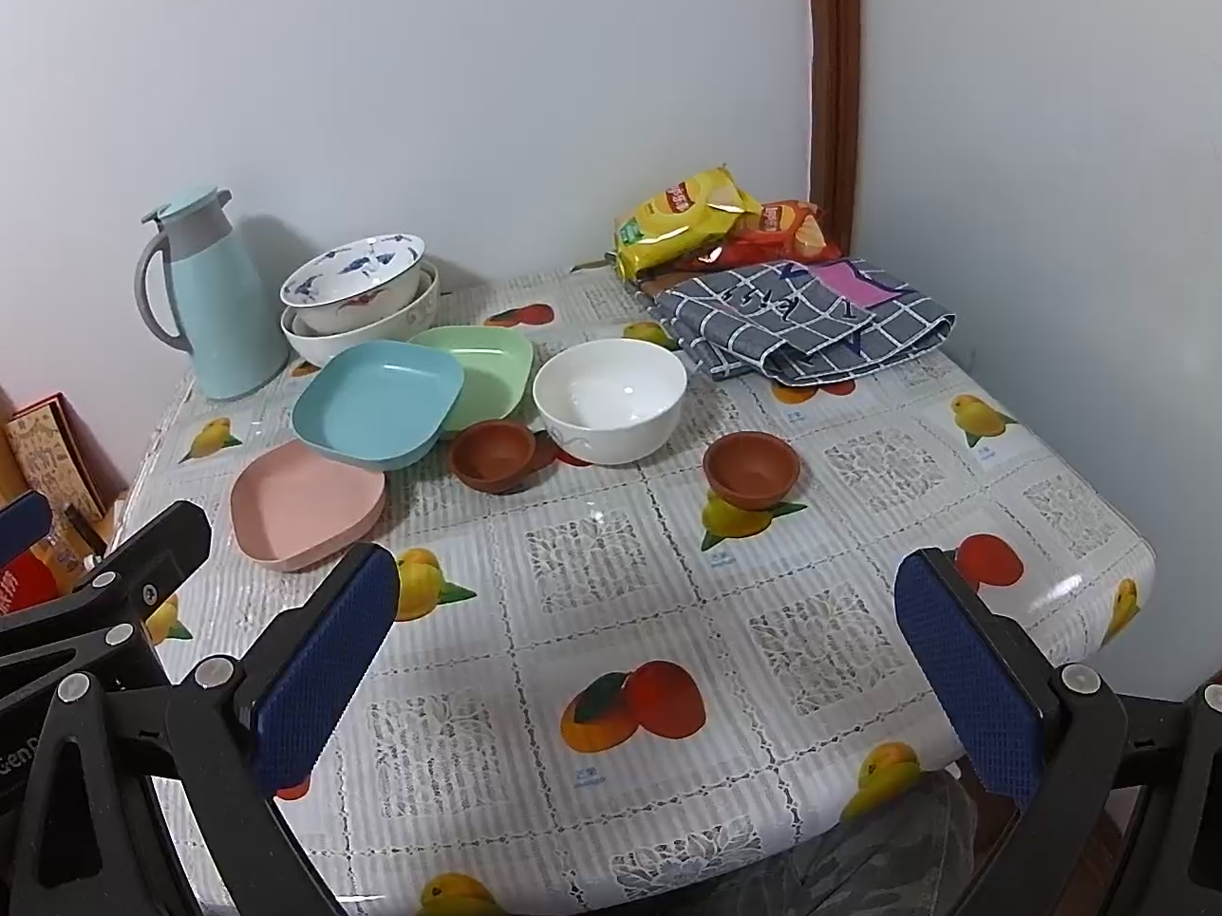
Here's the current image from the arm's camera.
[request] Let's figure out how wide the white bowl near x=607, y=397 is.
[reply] around 11.7 centimeters
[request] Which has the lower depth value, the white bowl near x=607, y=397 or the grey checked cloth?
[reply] the white bowl
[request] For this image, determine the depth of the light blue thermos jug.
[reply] around 52.5 centimeters
